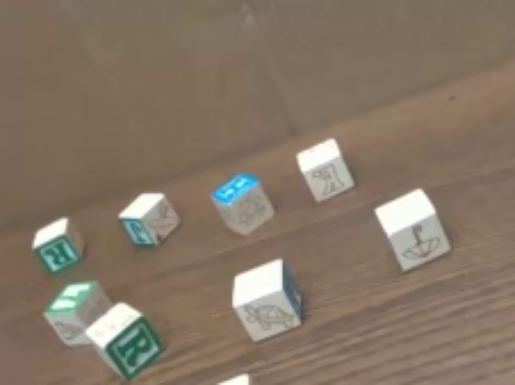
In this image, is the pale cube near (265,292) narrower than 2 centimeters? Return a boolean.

false

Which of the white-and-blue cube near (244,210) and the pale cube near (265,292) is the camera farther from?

That would be the white-and-blue cube.

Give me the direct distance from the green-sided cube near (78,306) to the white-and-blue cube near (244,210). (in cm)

I'd say 12.9 centimeters.

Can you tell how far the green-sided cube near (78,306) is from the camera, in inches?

19.1 inches.

